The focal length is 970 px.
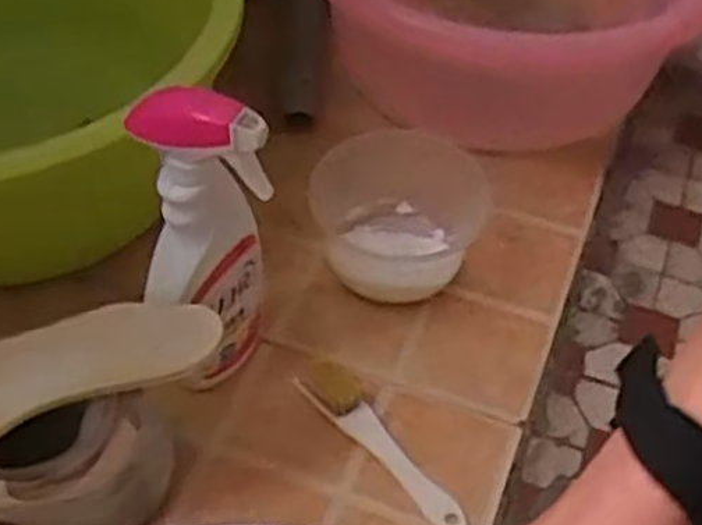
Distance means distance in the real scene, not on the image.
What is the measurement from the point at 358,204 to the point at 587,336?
0.212 metres

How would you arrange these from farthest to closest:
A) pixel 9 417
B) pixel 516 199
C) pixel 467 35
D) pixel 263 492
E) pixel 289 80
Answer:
pixel 289 80
pixel 516 199
pixel 467 35
pixel 263 492
pixel 9 417

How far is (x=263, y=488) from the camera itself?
2.152 ft

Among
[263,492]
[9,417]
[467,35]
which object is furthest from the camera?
[467,35]

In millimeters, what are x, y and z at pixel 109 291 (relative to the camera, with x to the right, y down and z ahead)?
(-194, 23, 768)

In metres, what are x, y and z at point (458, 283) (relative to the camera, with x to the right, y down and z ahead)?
(0.086, 0.017, 0.775)

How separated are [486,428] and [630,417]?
0.327 m

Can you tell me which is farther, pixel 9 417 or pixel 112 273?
pixel 112 273

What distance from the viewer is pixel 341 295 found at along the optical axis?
0.778 m

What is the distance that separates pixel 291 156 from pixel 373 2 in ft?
0.572

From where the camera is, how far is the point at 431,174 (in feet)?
2.668

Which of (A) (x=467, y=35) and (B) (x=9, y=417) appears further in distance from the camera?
(A) (x=467, y=35)

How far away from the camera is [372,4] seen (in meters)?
0.713

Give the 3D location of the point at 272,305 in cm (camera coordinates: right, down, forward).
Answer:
(-6.2, 3.4, 75.4)

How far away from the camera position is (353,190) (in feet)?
2.615

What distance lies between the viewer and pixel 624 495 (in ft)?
1.140

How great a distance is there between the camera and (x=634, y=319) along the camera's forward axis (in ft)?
2.542

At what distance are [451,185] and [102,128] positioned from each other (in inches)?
12.72

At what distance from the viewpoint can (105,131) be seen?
1.982ft

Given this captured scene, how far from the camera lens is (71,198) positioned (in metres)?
0.647

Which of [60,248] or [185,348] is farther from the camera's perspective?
[60,248]

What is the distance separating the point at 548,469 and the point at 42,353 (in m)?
0.356

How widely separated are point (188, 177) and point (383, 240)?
26.8 cm
